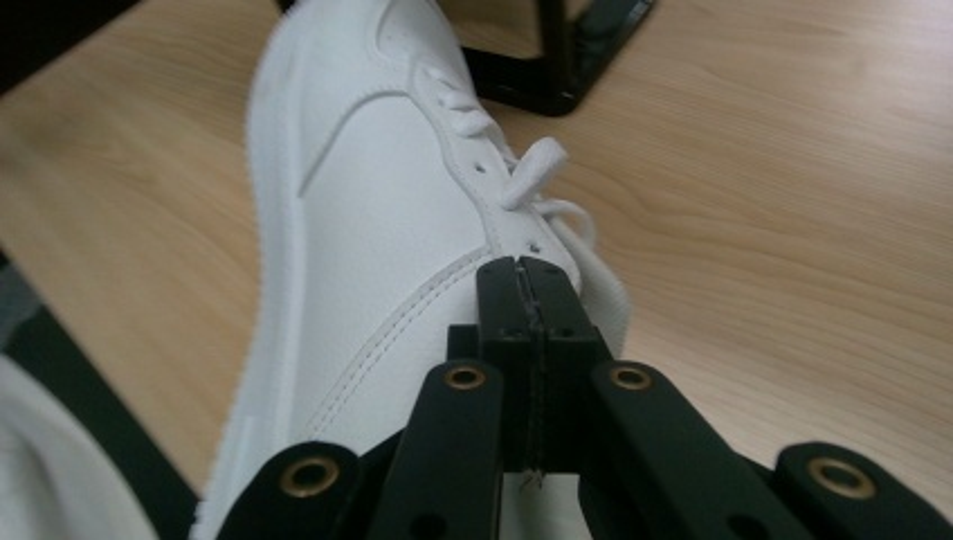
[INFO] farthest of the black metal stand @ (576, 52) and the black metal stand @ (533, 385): the black metal stand @ (576, 52)
